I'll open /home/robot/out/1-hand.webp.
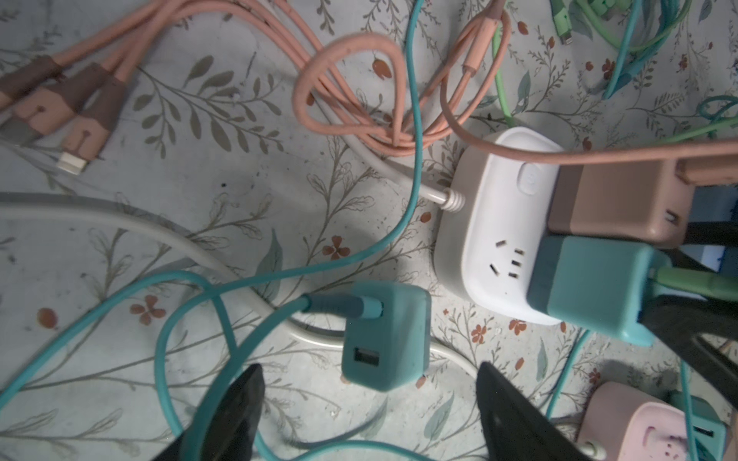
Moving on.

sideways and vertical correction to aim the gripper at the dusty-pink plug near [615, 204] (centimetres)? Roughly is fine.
right by 12; up by 4

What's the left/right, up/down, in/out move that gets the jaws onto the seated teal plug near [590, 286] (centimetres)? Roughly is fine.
right by 10; up by 1; forward by 3

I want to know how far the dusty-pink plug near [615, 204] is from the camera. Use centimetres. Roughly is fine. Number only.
12

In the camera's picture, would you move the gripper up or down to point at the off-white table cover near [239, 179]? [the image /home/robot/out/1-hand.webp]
up

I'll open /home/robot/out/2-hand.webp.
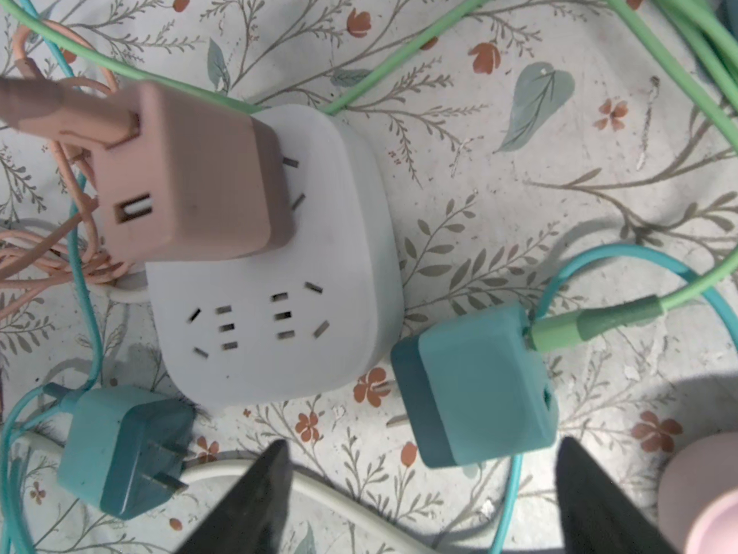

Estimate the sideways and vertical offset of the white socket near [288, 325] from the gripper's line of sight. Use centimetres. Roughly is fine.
left by 5; up by 0

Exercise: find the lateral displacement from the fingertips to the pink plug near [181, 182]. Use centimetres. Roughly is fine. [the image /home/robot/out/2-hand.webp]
left by 6

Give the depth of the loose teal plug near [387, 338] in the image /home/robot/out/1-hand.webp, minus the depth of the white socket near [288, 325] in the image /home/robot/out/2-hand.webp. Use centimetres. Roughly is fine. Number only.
-4

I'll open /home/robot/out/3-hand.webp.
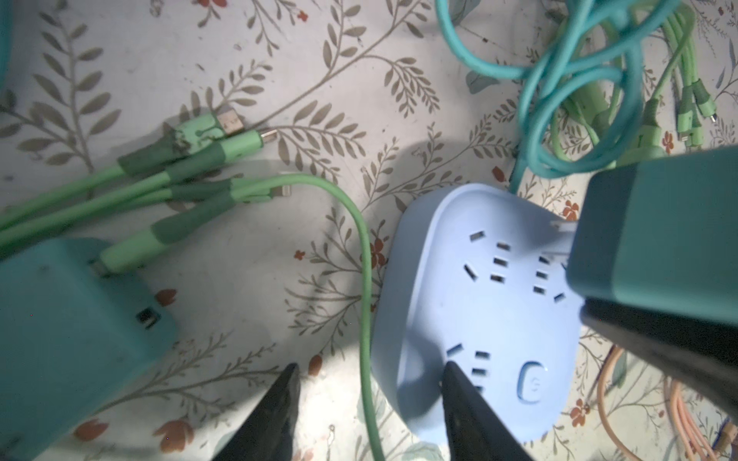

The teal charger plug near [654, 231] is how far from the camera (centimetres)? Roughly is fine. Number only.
7

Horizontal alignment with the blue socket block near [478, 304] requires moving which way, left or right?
right

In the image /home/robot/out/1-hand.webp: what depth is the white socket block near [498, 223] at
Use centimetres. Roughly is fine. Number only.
14

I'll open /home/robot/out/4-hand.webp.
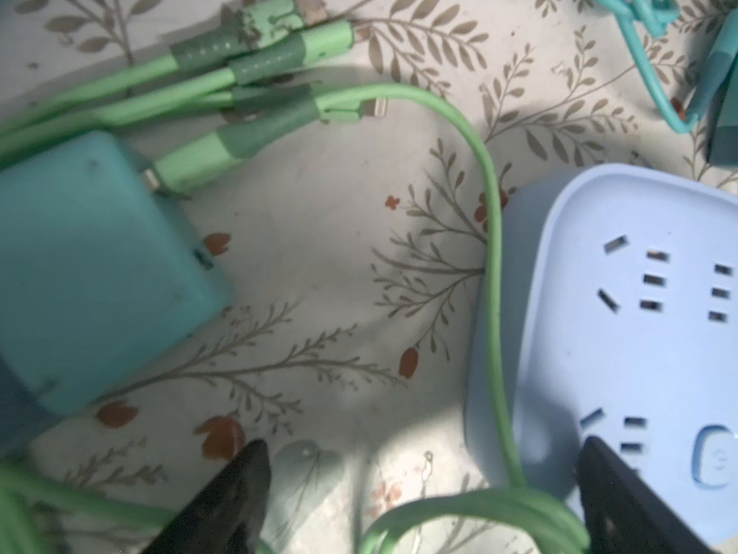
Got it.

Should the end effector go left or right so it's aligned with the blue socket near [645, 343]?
right

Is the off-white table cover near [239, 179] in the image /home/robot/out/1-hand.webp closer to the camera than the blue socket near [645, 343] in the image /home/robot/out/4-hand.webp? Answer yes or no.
No.

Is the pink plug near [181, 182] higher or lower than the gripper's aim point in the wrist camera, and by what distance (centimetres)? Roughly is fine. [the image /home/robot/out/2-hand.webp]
up by 6

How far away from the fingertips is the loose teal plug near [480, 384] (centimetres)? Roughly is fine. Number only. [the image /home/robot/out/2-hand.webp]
3

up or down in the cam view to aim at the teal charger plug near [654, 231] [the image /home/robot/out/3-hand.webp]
up

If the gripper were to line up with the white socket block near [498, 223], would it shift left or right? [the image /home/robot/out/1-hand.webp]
right

